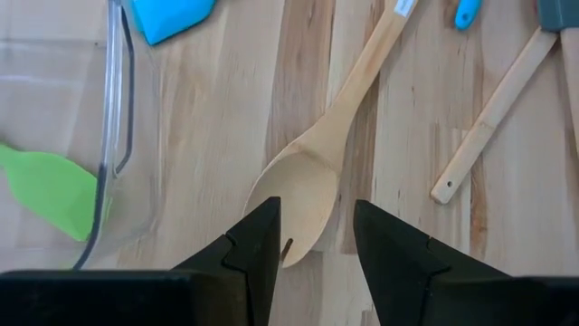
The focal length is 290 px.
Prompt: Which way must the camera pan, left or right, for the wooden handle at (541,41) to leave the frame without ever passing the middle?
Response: Left

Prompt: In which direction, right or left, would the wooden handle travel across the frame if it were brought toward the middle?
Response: Left

